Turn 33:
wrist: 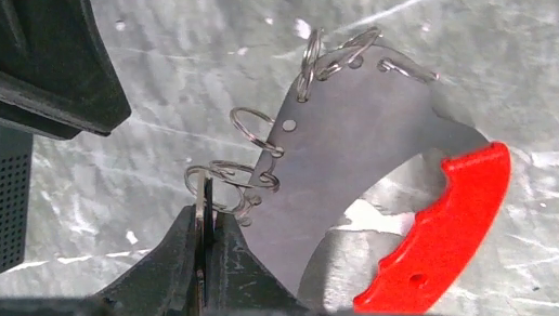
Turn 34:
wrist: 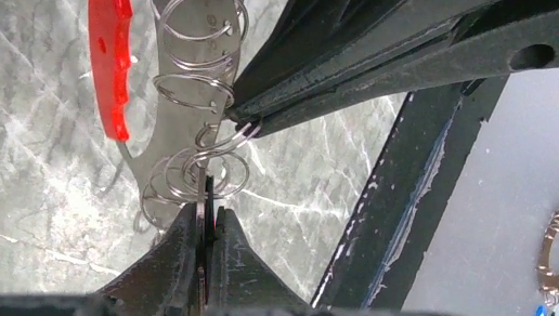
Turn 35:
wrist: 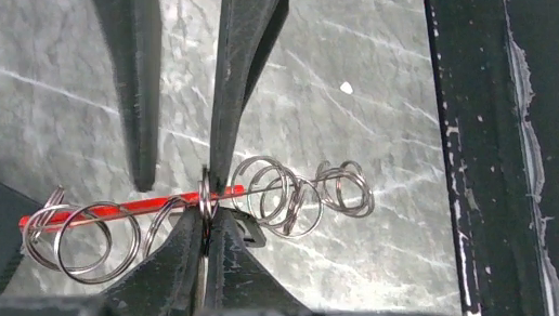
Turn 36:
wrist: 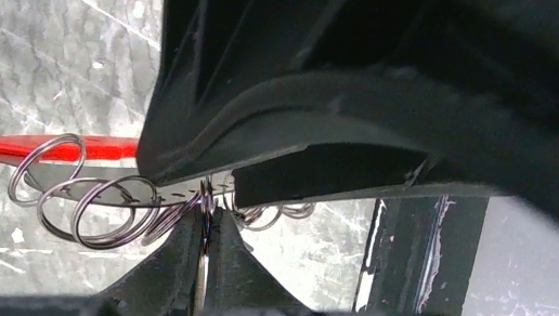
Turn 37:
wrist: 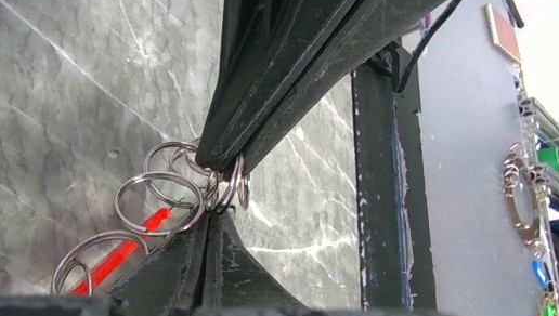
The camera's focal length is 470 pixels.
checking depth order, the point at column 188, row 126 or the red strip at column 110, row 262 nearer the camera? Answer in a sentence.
Comparing how far the point at column 188, row 126 and the red strip at column 110, row 262 are from the camera, the nearer is the red strip at column 110, row 262.
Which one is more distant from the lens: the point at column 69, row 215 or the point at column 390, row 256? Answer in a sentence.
Of the pair the point at column 69, row 215 and the point at column 390, row 256, the one farther out is the point at column 390, row 256.
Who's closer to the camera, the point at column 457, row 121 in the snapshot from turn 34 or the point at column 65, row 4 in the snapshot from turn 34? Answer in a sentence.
Between the point at column 457, row 121 in the snapshot from turn 34 and the point at column 65, row 4 in the snapshot from turn 34, the one that comes first in depth is the point at column 65, row 4 in the snapshot from turn 34.
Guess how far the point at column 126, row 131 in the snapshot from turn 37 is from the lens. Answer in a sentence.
The z-distance from the camera to the point at column 126, row 131 in the snapshot from turn 37 is 244 mm.
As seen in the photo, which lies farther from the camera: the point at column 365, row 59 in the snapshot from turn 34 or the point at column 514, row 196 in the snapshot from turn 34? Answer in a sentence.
Seen from the camera, of the point at column 365, row 59 in the snapshot from turn 34 and the point at column 514, row 196 in the snapshot from turn 34 the further one is the point at column 514, row 196 in the snapshot from turn 34.
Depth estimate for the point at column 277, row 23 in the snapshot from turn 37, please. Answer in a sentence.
The z-distance from the camera to the point at column 277, row 23 in the snapshot from turn 37 is 127 mm.
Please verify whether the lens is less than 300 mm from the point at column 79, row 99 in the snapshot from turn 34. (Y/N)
Y
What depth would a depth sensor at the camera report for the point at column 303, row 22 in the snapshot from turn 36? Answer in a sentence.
Relative to the camera, the point at column 303, row 22 in the snapshot from turn 36 sits at a depth of 73 mm.
